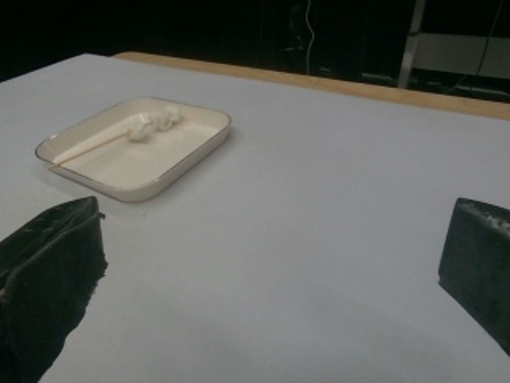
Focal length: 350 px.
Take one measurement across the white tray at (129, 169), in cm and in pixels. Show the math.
Actual span ≈ 15.4 cm
Edges: (75, 180), (214, 111)
Span in pixels = √((214 - 75)² + (180 - 111)²) = 155 px
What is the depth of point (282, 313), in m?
0.190
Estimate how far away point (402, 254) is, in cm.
21.7
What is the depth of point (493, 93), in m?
1.619
